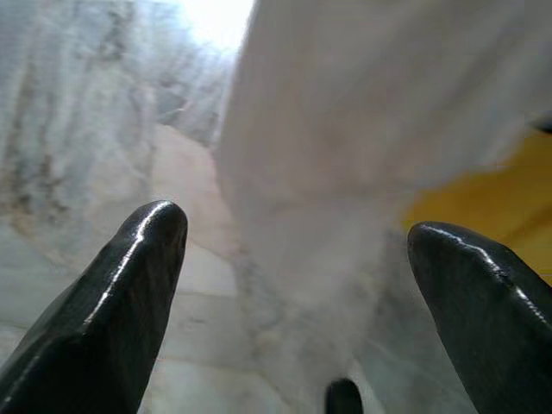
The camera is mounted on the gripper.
line length the surface at (510, 263) to the surface at (246, 380): 0.672 m
further back: the surface at (246, 380) or the surface at (212, 228): the surface at (212, 228)
camera-to-surface at (510, 263) distance: 0.068 m
closer one (the surface at (79, 34), the surface at (103, 281)): the surface at (103, 281)
the surface at (325, 354) distance from lens: 0.697 m
